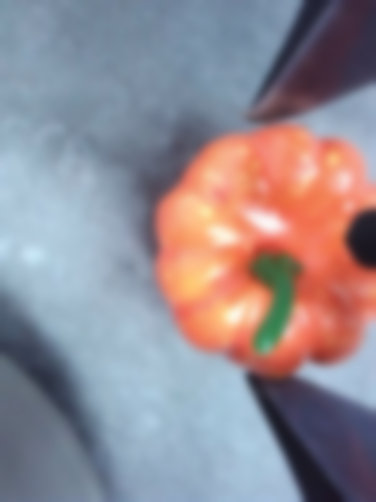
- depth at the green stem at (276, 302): 3.3 in
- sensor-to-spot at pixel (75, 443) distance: 4.9 in
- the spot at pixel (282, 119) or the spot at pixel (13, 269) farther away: the spot at pixel (13, 269)
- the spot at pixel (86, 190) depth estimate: 6.1 in
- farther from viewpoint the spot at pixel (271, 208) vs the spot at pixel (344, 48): the spot at pixel (271, 208)
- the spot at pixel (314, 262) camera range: 3.6 in
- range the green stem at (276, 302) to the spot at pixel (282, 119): 2.6 in
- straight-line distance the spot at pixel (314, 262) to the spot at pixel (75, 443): 4.1 in
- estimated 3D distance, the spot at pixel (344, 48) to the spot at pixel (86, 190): 4.7 in
